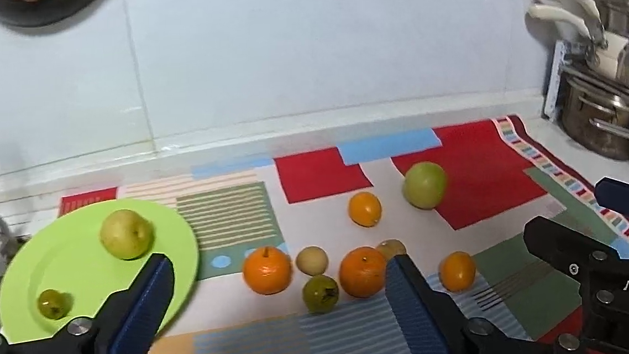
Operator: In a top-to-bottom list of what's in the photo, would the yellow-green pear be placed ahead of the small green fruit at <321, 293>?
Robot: yes
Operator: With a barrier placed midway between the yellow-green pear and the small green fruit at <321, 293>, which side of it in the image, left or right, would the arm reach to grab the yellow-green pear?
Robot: left
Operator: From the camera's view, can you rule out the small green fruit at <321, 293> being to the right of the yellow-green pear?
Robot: no
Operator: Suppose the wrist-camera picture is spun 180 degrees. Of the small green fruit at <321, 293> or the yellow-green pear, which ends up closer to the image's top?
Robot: the small green fruit
